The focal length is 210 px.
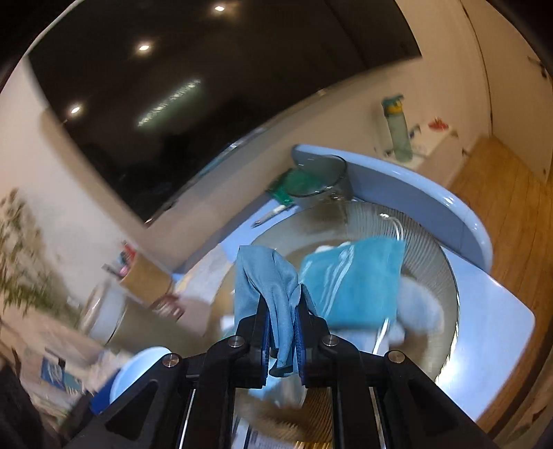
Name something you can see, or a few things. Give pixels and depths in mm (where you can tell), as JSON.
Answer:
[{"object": "blue tabletop", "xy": [494, 328]}, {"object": "light blue cloth", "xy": [266, 276]}, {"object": "ribbed glass bowl", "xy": [425, 235]}, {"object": "glass cup", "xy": [321, 180]}, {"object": "teal pouch", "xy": [359, 276], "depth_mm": 164}]

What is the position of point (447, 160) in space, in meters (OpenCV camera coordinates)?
(0.804, -0.401, 0.711)

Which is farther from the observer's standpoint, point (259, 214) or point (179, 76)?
point (259, 214)

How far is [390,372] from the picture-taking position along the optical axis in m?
0.055

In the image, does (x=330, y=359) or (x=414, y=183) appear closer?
(x=330, y=359)

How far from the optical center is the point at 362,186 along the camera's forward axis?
32.4 cm

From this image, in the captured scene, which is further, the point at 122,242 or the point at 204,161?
the point at 122,242

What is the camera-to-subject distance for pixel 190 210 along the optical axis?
0.468 m

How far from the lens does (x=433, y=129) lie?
640mm

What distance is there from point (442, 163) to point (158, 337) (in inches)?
42.69

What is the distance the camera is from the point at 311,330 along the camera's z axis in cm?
7.9

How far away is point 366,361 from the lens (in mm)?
65

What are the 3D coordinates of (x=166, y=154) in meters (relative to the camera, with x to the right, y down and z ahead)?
(-0.191, -0.153, 0.300)

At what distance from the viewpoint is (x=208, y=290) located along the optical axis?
386mm

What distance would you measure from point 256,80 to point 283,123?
16.9 cm

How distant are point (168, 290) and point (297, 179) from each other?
0.398m

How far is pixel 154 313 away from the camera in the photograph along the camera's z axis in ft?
0.691

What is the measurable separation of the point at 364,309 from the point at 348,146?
22.93 inches
